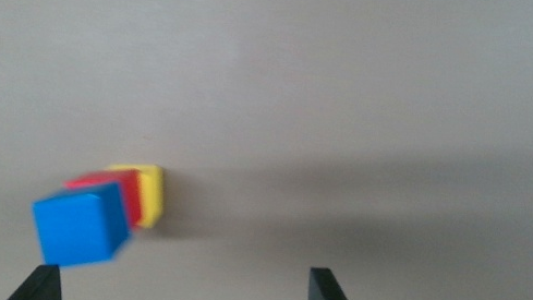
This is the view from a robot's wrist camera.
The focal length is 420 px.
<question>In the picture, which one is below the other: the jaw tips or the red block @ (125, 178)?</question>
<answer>The jaw tips.</answer>
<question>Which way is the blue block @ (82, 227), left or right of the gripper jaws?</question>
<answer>Left.</answer>
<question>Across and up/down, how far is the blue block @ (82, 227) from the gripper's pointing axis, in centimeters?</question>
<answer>Left by 8.0 cm and down by 2.4 cm.</answer>
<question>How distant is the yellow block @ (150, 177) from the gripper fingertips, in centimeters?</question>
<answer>24.0 cm.</answer>
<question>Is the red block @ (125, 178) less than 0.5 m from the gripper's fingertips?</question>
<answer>Yes.</answer>
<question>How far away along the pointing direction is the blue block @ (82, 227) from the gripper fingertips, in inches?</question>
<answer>4.8 in.</answer>
